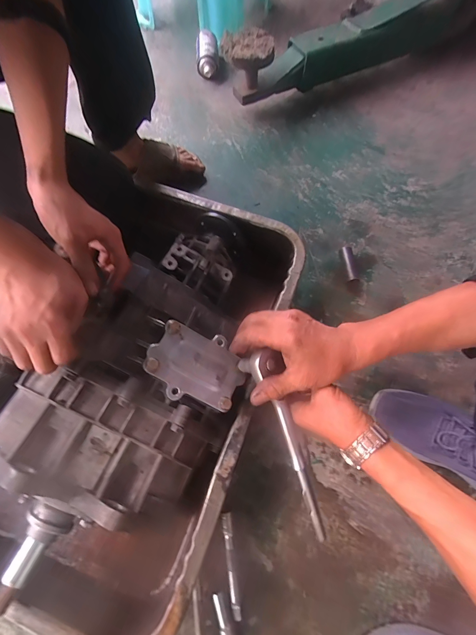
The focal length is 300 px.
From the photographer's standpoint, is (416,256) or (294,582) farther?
(416,256)

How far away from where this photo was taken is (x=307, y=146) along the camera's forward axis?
78.4 cm

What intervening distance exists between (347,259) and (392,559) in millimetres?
511

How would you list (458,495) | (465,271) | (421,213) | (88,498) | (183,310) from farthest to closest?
(421,213) → (465,271) → (183,310) → (88,498) → (458,495)

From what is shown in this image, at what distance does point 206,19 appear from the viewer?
2.886 feet

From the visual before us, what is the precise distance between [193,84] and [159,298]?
2.503 ft

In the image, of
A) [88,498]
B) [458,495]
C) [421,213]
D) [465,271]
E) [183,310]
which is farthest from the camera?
[421,213]

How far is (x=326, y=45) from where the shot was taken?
726mm

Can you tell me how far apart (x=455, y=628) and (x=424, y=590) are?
49 mm

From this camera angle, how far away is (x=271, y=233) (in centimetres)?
55.6

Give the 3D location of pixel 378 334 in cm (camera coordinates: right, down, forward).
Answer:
(15.5, 1.9, 33.6)

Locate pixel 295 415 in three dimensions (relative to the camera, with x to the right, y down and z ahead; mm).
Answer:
(68, 115, 359)

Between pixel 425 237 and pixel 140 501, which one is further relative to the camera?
pixel 425 237

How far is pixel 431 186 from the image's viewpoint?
75.1cm

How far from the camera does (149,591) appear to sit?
42.3 centimetres

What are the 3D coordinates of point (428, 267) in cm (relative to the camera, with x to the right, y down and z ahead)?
(40.6, -10.6, 65.1)

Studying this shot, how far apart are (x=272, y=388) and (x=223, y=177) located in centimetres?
56.7

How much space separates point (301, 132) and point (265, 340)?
2.348 feet

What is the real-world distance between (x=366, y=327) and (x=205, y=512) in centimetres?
29.8

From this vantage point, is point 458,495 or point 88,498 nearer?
point 458,495

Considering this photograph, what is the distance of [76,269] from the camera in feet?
1.04

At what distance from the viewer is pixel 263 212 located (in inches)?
27.66

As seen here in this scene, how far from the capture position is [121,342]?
37.7cm
